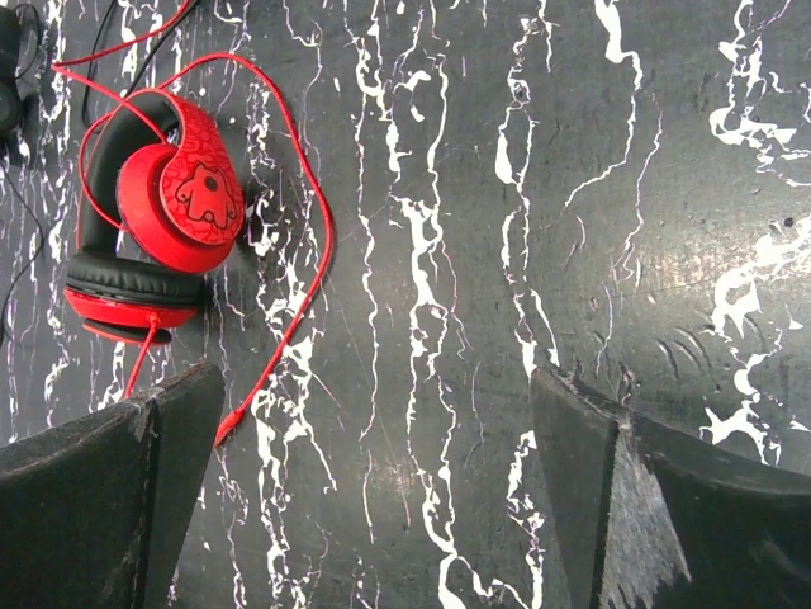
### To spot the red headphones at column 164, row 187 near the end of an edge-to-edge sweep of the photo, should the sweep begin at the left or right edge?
Right.

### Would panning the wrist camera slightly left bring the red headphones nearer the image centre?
Yes.

